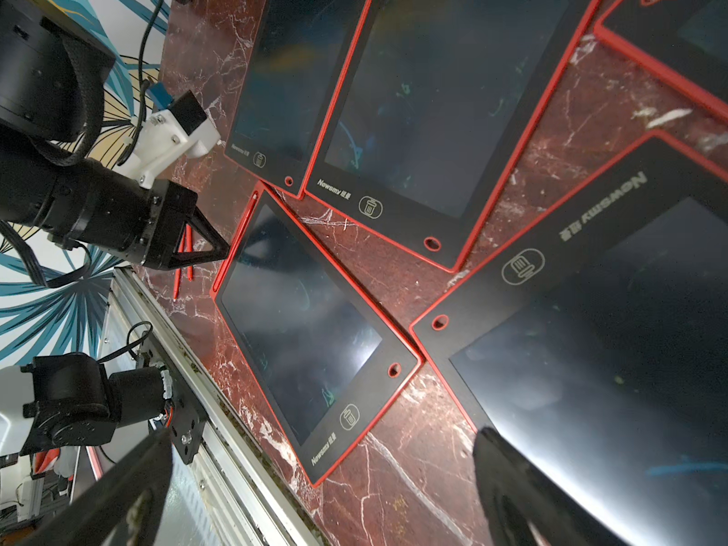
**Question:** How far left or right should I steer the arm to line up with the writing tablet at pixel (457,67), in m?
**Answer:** right 0.081 meters

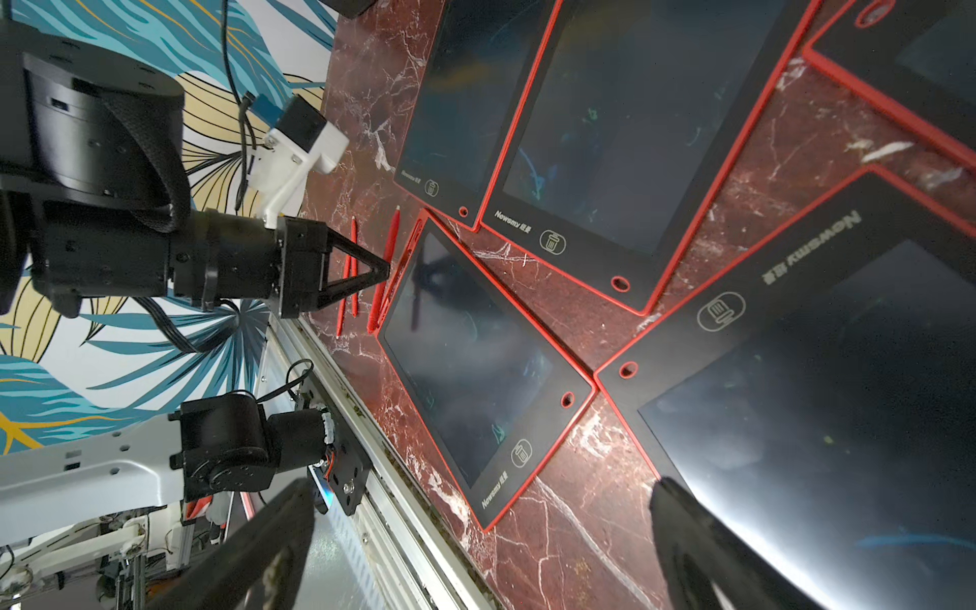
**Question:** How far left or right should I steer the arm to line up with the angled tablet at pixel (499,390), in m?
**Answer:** right 0.013 meters

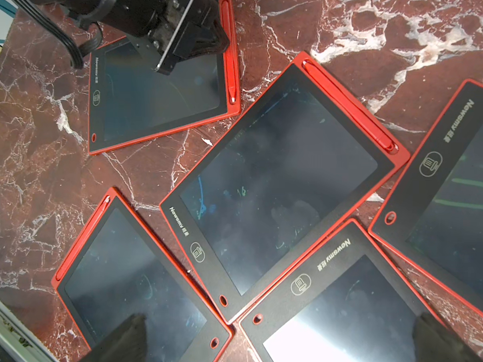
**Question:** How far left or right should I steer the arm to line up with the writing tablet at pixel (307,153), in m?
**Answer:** right 0.026 meters

